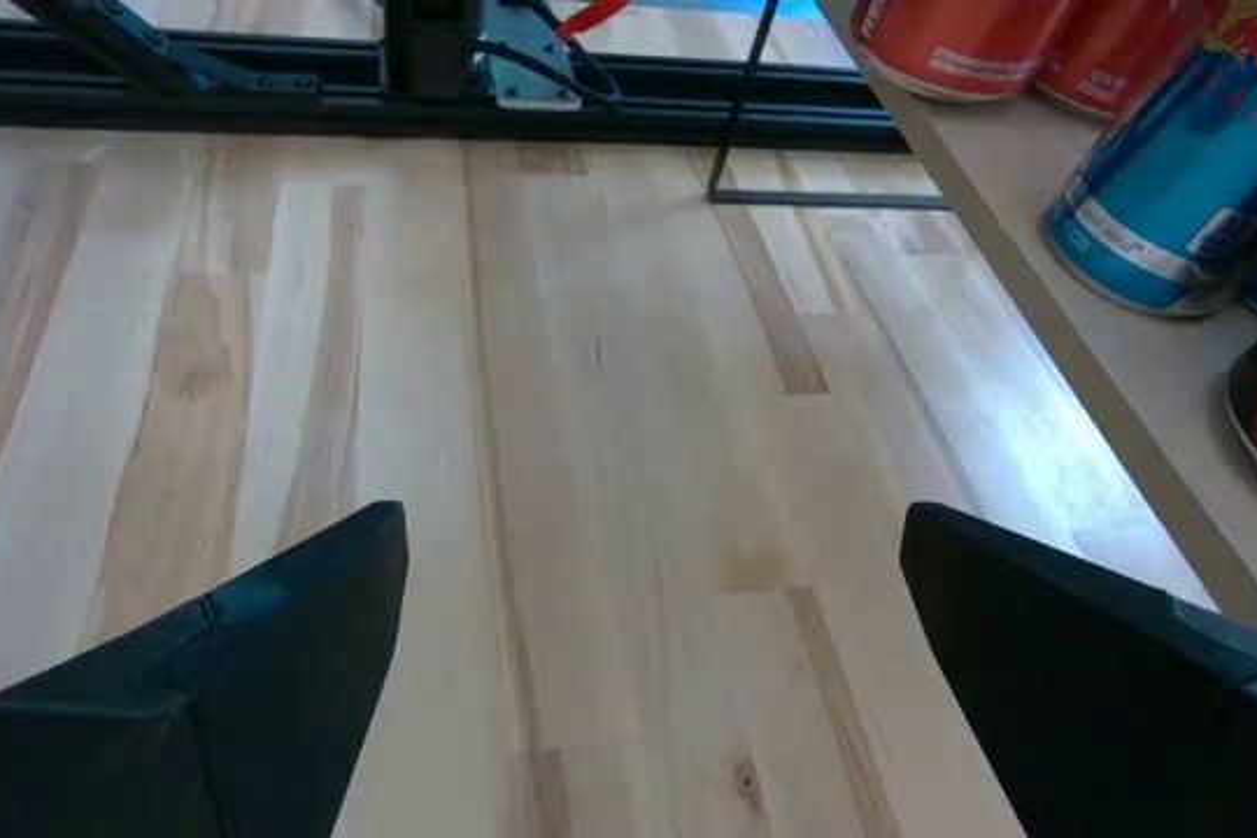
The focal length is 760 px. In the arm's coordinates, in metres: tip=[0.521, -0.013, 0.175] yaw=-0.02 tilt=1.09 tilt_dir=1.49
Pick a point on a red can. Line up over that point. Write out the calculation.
Red can: at (1127, 38)
Where the gripper would land: (572, 830)
Gap right in the image ≈ 0.158 m
Gap up in the image ≈ 0.191 m
Image right, in the arm's axes = (cos(yaw), sin(yaw)) = (cos(-0.02), sin(-0.02)) = (1.000, -0.020)
Image up, in the arm's axes = (-sin(yaw), cos(yaw)) = (0.020, 1.000)
Move = gap right · image right + gap up · image up = 0.158 · (1.000, -0.020) + 0.191 · (0.020, 1.000) = (0.162, 0.188) m
Goal = tip + move = (0.521, -0.013) + (0.162, 0.188) = (0.683, 0.175) m
Length of the move = √(0.162² + 0.188²) = 0.248 m
Already lined up (within 0.02 m)? 0.248 ≥ 0.02, so no
